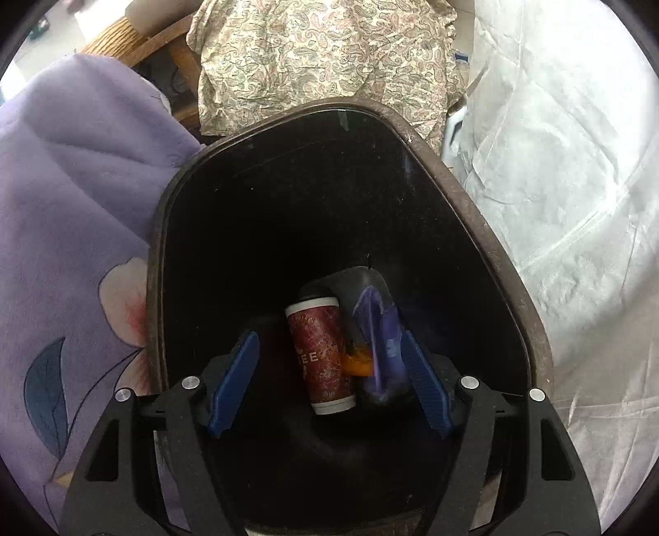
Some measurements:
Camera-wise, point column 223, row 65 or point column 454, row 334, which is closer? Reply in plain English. It's point column 454, row 334.
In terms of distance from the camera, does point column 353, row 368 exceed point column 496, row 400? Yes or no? Yes
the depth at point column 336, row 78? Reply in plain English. It's roughly 0.405 metres from the lens.
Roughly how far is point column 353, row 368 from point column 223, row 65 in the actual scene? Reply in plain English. About 0.612 metres.
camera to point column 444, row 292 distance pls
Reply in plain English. Depth: 0.173 metres.
